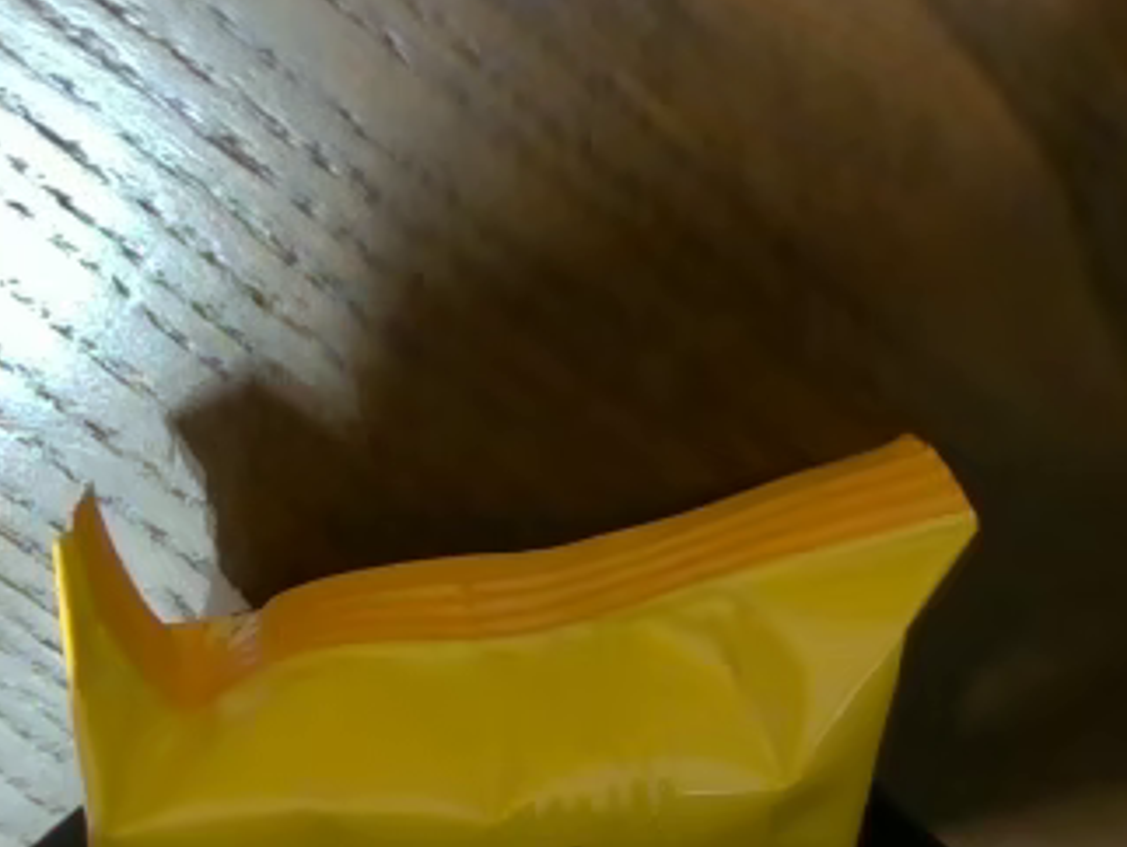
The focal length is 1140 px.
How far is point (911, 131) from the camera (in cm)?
7.4
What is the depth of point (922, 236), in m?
0.077
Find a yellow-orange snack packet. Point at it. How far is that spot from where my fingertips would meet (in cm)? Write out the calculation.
Where the fingertips would meet: pixel (475, 802), depth ≈ 9.5 cm
Yellow-orange snack packet: pixel (474, 782), depth ≈ 6.6 cm
Forward = object depth - fingertip depth = 6.6 - 9.5 = -2.9 cm
Right of the fingertips ≈ 0.0 cm
Down from the fingertips ≈ -1.1 cm
Distance = sqrt(forward^2 + right^2 + down^2) = sqrt((-2.9)^2 + 0.0^2 + (-1.1)^2) = 3.1 cm
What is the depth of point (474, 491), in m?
0.086
